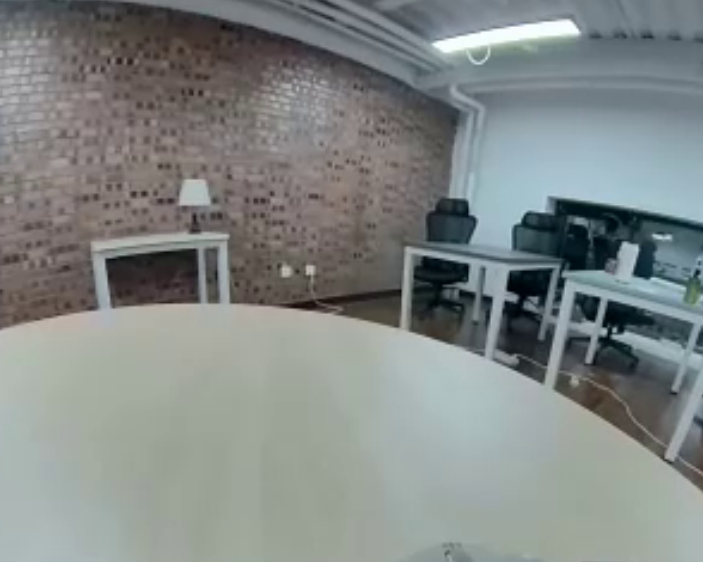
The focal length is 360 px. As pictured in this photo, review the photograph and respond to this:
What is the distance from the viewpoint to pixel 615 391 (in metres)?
1.85

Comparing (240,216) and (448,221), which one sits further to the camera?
(448,221)

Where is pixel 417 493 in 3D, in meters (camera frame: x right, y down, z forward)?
(0.030, 0.113, 0.167)

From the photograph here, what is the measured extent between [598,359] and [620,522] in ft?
9.71

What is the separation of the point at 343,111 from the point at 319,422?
3.67 meters

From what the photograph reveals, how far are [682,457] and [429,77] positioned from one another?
4.10m

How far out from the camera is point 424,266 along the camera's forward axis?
11.355 ft

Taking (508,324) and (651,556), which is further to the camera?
(508,324)

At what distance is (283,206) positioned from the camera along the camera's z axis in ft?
10.95

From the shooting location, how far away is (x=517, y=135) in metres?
3.86

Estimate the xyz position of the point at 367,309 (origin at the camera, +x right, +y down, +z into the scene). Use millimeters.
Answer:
(149, 281, 3682)

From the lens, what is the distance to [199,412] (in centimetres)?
26.3

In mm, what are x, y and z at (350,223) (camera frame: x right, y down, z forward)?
(-18, -572, 3793)

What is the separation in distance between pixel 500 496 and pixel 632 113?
4184 millimetres

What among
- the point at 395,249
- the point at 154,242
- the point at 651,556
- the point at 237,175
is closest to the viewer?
the point at 651,556

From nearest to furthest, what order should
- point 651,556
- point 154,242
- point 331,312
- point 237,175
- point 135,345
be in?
1. point 651,556
2. point 135,345
3. point 154,242
4. point 237,175
5. point 331,312

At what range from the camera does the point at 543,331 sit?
9.464ft

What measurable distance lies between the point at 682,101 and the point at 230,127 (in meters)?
3.91

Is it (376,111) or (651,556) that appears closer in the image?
(651,556)

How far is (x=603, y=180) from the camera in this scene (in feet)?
10.34

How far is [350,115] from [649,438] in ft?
11.83

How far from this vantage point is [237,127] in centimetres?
297.8

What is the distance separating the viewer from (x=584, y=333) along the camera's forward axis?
9.861 feet
